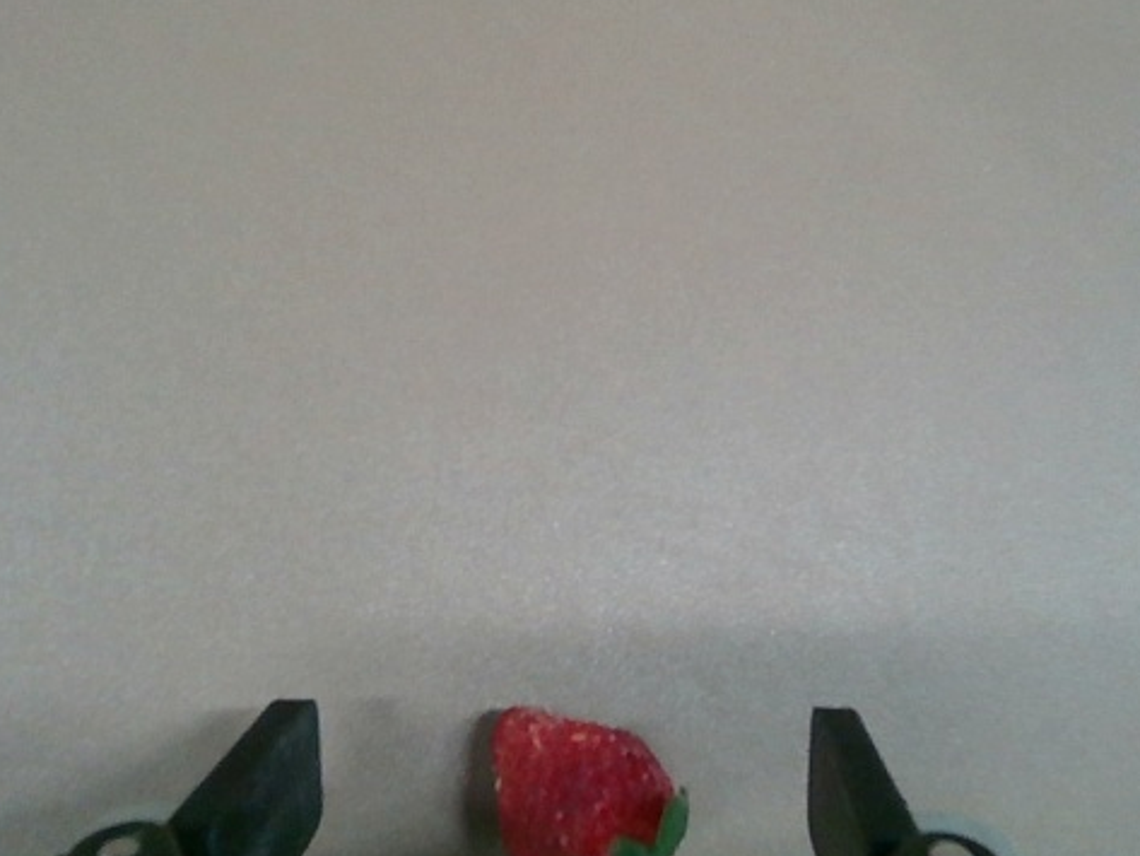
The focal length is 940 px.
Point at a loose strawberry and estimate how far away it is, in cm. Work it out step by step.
Location: (584, 811)
Endpoints: (504, 852), (646, 745)
Size in the image = sqrt((646 - 504)^2 + (852 - 745)^2) = 178 px
Real size ≈ 3.0 cm
Depth = focal length * real size / size in the image = 940 * 3.0 / 178 = 15.8 cm
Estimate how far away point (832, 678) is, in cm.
19.5
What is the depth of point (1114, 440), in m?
0.238
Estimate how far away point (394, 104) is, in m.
0.193
